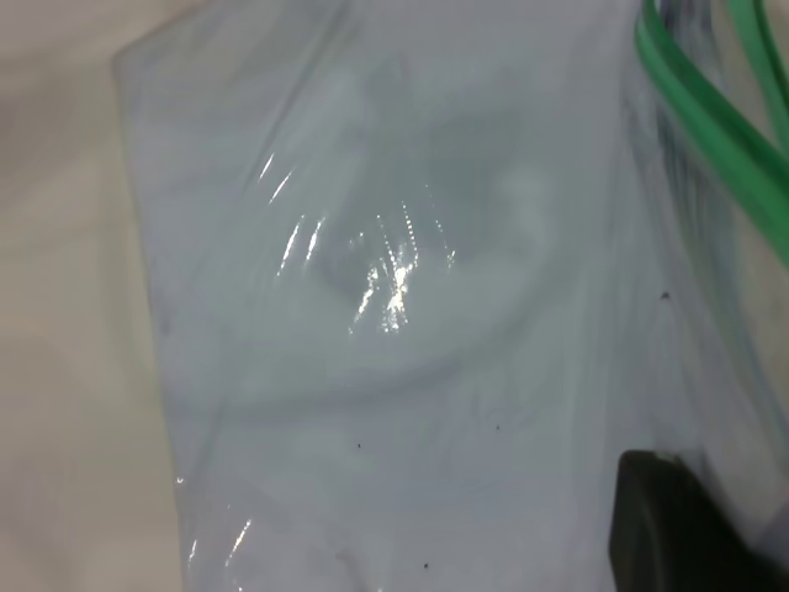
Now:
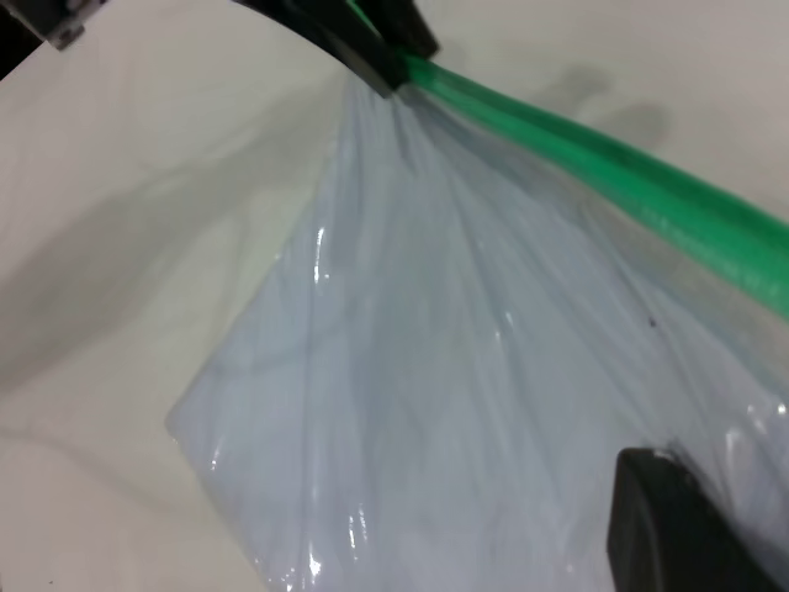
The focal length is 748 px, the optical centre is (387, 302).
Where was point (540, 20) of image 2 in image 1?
out of view
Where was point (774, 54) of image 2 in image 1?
out of view
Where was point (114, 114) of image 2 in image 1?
out of view
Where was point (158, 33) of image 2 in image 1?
out of view
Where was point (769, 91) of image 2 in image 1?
out of view
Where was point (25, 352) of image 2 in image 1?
out of view
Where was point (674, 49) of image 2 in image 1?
out of view
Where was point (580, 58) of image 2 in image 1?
out of view
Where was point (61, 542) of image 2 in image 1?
out of view
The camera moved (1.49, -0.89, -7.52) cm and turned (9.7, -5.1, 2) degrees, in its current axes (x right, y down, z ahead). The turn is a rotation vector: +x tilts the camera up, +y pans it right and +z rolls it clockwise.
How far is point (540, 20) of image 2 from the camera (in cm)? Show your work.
Match in image 1: out of view, so can't triangulate
Estimated depth ≈ 36.7 cm
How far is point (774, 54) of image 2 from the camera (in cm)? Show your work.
Match in image 1: out of view, so can't triangulate
Estimated depth ≈ 29.8 cm
